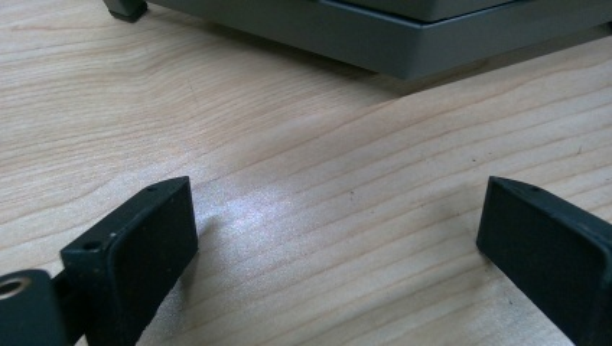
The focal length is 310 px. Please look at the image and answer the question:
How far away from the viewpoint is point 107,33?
0.143 m

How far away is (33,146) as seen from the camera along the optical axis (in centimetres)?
11.6

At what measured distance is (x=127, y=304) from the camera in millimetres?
60

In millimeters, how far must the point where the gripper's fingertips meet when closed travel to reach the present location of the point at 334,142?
19

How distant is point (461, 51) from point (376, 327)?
90mm

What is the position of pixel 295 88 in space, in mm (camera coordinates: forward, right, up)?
(128, -5, 35)

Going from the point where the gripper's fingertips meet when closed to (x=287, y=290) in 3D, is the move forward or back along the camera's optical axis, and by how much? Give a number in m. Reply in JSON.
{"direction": "back", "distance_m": 0.020}

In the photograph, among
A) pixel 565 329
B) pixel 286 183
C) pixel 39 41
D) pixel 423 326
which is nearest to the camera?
pixel 565 329

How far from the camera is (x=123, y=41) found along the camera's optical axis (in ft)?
0.460

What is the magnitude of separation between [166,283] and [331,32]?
8.8 cm

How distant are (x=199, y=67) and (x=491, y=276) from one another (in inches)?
5.25

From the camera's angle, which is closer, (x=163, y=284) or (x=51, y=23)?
(x=163, y=284)

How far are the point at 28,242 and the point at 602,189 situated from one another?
19.3cm

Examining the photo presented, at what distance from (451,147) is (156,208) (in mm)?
100

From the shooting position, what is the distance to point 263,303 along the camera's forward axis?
0.300 feet

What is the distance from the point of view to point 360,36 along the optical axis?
0.325 feet

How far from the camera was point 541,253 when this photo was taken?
0.216 ft

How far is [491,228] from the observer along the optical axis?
0.082 metres

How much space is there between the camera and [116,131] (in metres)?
0.119

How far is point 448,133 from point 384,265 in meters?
0.057

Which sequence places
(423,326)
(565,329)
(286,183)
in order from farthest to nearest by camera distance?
(286,183)
(423,326)
(565,329)

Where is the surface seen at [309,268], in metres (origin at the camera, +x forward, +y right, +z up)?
(0.096, 0.001, -0.029)

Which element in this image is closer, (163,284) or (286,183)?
(163,284)

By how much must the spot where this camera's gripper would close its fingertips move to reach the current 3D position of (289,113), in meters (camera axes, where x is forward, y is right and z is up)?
(0.009, -0.016, 0.031)

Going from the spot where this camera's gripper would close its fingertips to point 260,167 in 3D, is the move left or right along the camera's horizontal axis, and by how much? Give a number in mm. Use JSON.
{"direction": "left", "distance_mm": 26}

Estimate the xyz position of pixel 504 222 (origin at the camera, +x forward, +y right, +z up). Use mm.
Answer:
(76, 49, -12)
